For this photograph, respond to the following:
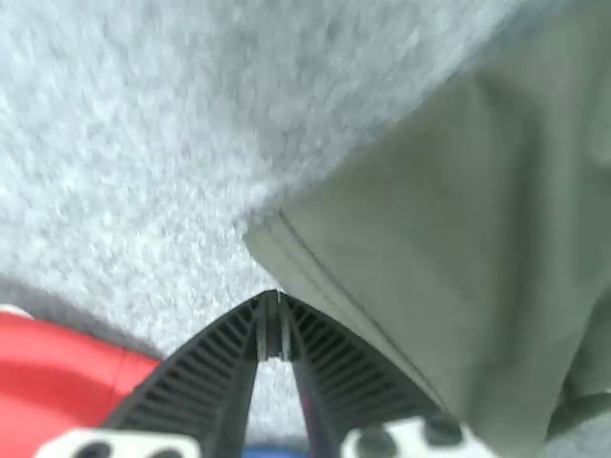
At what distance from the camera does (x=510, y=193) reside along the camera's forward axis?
0.538ft

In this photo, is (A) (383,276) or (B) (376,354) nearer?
(B) (376,354)

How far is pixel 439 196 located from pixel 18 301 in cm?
19.2

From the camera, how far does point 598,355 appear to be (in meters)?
0.178

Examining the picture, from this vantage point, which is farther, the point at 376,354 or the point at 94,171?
the point at 94,171

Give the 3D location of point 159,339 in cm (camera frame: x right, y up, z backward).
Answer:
(-6.6, -5.0, -19.7)

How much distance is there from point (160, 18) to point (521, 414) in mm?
219

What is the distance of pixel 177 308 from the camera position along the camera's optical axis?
19.2 centimetres

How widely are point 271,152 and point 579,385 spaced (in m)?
0.162

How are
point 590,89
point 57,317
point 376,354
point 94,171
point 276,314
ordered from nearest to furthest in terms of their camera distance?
1. point 376,354
2. point 276,314
3. point 590,89
4. point 94,171
5. point 57,317

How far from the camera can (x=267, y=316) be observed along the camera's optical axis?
0.121m

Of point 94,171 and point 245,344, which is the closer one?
point 245,344

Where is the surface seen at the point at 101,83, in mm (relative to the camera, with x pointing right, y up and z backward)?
(-79, 57, -168)

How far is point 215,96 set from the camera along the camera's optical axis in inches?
6.50

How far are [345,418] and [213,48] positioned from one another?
0.446ft

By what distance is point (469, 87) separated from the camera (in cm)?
15.5

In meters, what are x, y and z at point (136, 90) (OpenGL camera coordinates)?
(-0.065, 0.054, -0.167)

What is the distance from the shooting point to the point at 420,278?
0.176 m

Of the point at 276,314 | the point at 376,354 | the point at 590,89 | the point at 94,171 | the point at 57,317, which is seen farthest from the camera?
the point at 57,317

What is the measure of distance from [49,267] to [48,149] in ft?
0.173

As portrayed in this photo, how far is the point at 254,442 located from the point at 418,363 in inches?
3.43

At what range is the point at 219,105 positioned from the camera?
0.544 feet

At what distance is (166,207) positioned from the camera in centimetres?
17.9
